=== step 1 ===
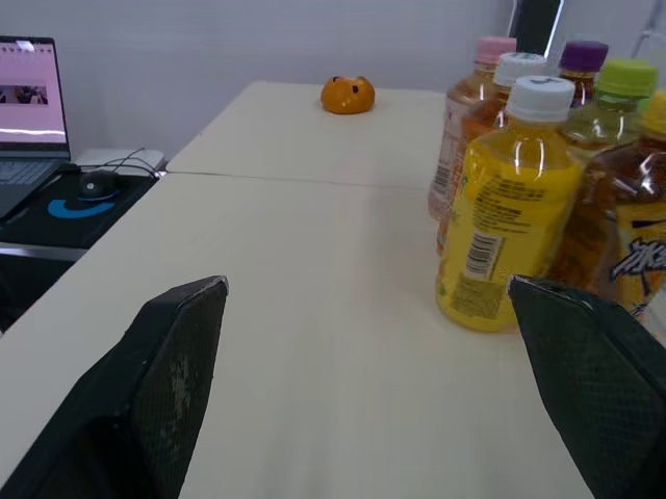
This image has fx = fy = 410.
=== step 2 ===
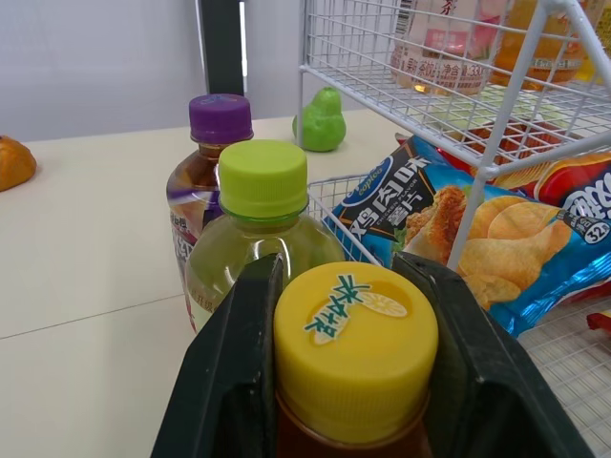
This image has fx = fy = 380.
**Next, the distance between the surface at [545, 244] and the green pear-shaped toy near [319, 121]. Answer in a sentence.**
The vector from the surface at [545, 244] to the green pear-shaped toy near [319, 121] has a length of 36.4 cm.

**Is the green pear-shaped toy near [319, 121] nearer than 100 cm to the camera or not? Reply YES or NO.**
YES.

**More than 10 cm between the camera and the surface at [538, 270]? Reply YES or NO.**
YES.

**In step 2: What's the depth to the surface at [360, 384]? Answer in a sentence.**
The scene depth at the surface at [360, 384] is 6.0 cm.

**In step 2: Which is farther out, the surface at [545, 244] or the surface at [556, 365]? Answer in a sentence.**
Of the surface at [545, 244] and the surface at [556, 365], the one sitting further away is the surface at [556, 365].

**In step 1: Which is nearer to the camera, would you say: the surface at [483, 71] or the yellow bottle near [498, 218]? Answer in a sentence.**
Between the surface at [483, 71] and the yellow bottle near [498, 218], the lens is nearest to the yellow bottle near [498, 218].

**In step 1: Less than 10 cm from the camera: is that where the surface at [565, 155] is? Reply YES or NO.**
NO.

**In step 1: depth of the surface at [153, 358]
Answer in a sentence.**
The distance from the camera to the surface at [153, 358] is 6.4 cm.

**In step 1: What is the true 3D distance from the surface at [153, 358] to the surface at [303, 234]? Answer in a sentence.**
The real-world distance between the surface at [153, 358] and the surface at [303, 234] is approximately 29.9 cm.

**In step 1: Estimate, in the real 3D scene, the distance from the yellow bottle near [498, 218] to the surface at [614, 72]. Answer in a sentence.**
The yellow bottle near [498, 218] and the surface at [614, 72] are 11.8 cm apart.

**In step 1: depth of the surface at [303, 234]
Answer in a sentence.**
Along the camera's viewing axis, the surface at [303, 234] is 36.1 cm out.

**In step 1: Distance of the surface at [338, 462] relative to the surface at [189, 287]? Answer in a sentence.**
From the surface at [189, 287] to the surface at [338, 462] it is 14.9 cm.

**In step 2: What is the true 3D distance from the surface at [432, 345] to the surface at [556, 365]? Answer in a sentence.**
Measured in 3D, the distance from the surface at [432, 345] to the surface at [556, 365] is 22.8 cm.

